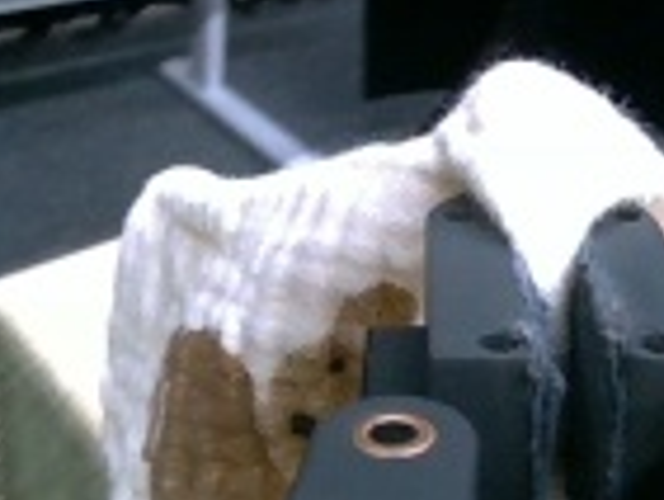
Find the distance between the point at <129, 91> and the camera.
214.1 centimetres.
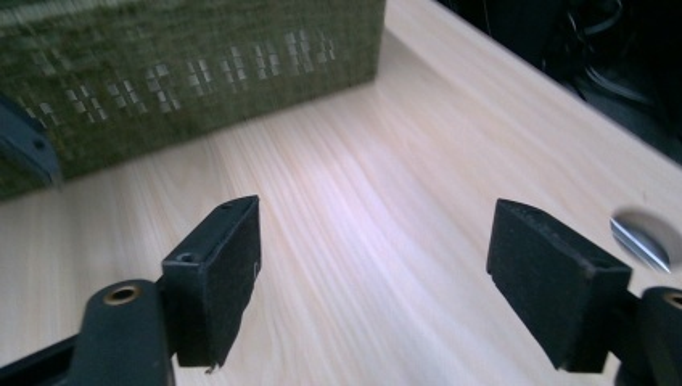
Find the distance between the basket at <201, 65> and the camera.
25.5 centimetres.
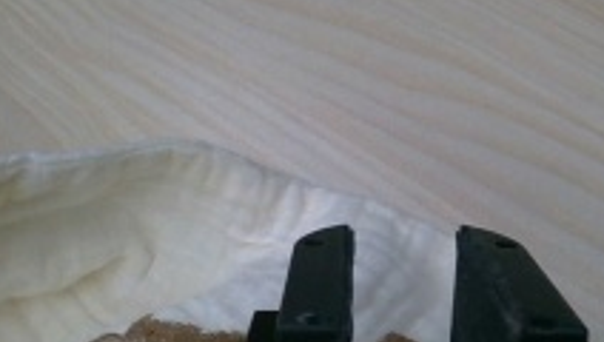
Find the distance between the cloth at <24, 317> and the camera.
16.4 centimetres.
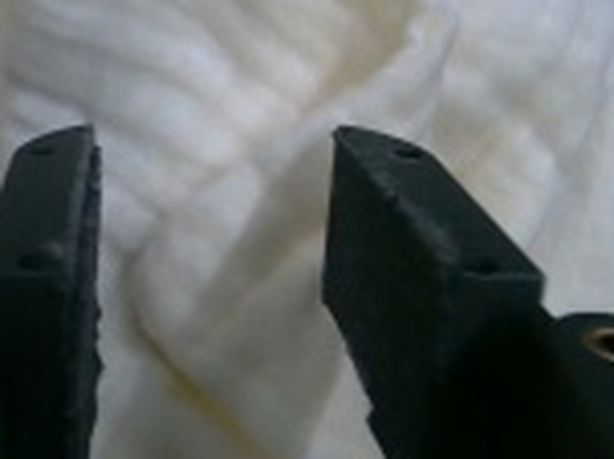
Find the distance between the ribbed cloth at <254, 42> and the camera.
15.4 centimetres.
